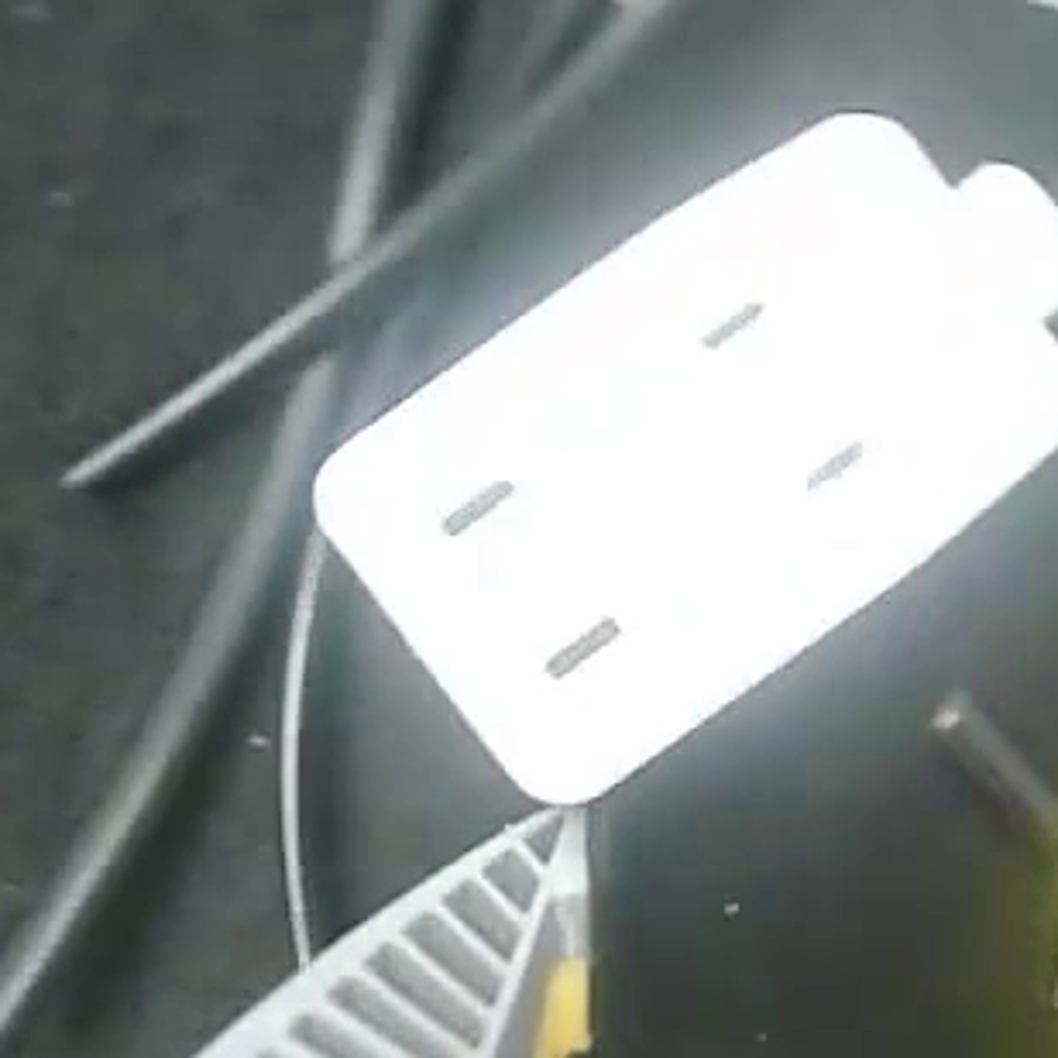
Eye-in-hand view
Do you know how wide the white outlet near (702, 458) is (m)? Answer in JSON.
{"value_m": 0.031}
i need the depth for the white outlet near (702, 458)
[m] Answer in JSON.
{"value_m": 0.111}
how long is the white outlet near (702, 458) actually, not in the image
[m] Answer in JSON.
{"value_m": 0.058}
